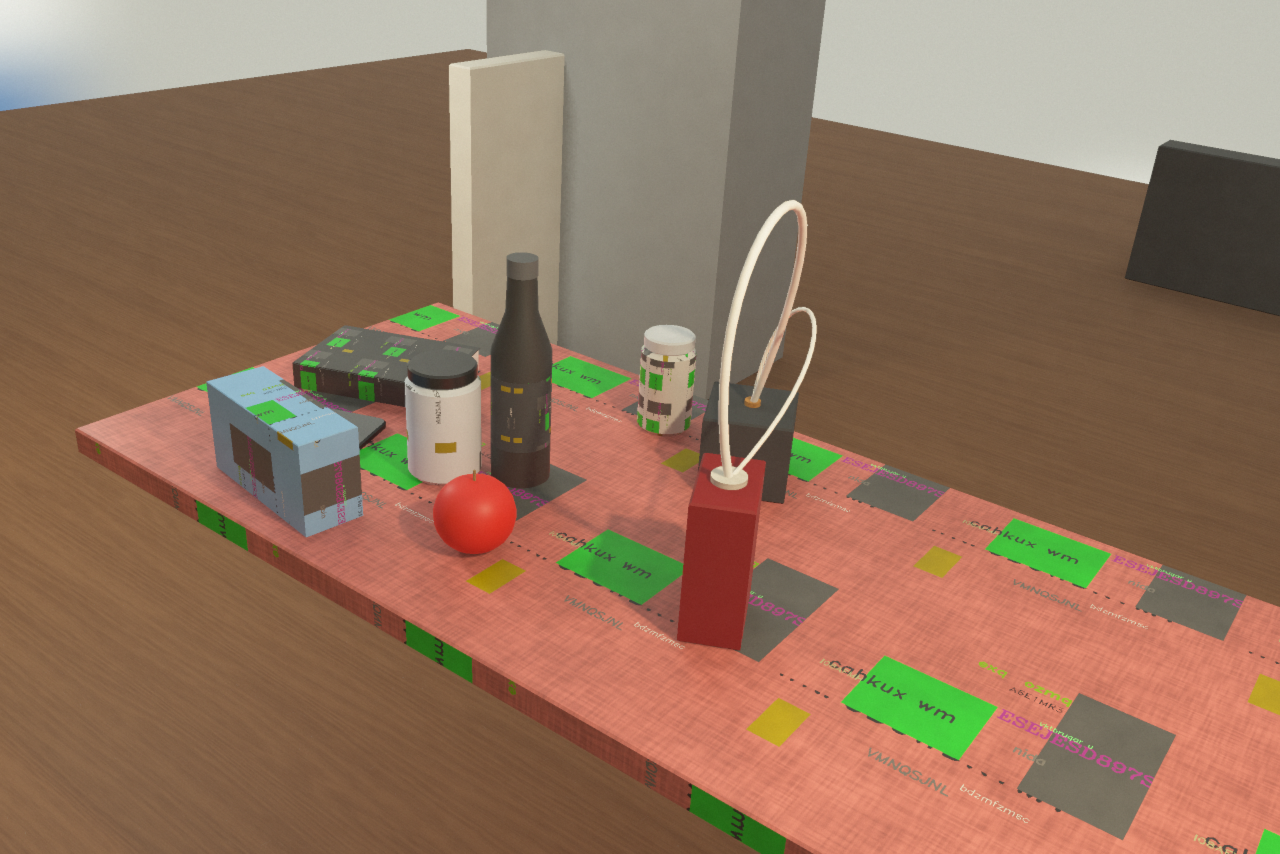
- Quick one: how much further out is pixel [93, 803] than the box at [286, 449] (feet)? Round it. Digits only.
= 2
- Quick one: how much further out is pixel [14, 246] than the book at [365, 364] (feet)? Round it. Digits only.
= 7
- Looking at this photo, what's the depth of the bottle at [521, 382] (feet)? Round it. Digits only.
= 4
